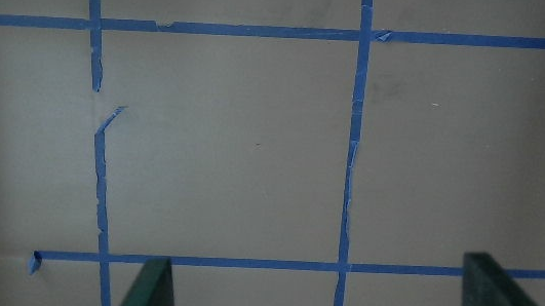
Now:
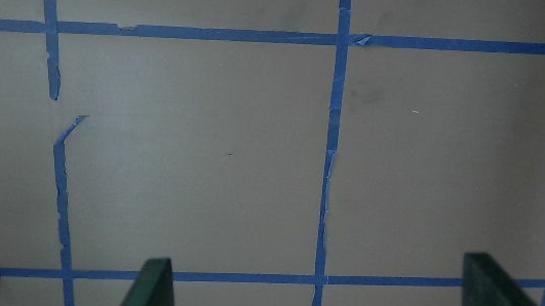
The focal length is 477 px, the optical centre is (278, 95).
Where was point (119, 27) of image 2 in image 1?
[157, 23]
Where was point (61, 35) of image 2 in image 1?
[103, 31]
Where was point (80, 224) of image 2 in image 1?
[117, 209]
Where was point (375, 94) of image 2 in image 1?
[395, 88]
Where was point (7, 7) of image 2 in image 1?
[56, 6]
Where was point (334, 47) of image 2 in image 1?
[357, 43]
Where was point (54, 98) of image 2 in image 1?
[97, 89]
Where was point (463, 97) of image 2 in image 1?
[480, 90]
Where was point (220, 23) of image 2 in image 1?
[250, 19]
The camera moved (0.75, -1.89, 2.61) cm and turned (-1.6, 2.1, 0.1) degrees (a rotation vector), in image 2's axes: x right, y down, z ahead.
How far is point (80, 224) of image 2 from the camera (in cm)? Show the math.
In image 1: (117, 209)
Lens distortion: small
Corrected for the turn = (117, 209) rotated by (1.6, -2.1, -0.1) degrees = (99, 197)
Parallax in y = 197 - 224 = -27 px
Pixels from centre = 197 - 95 = 102 px
Depth = (focal length · move down - pixels from centre · move ahead) / parallax = (477 · (-1.89) - 102 · 2.61) / (-27) = (-901.53 - 266.22) / (-27) = -1167.75 / (-27) = 43.2 cm
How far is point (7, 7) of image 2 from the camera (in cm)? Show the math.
In image 1: (56, 6)
Lens distortion: small
Corrected for the turn = (56, 6) rotated by (1.6, -2.1, -0.1) degrees = (33, -9)
Parallax in x = 33 - 7 = 26 px
Pixels from centre = 33 - 278 = -245 px
Depth = (focal length · move right - pixels from centre · move ahead) / parallax = (477 · 0.75 - (-245) · 2.61) / 26 = (357.75 - (-639.45)) / 26 = 997.2 / 26 = 38.4 cm
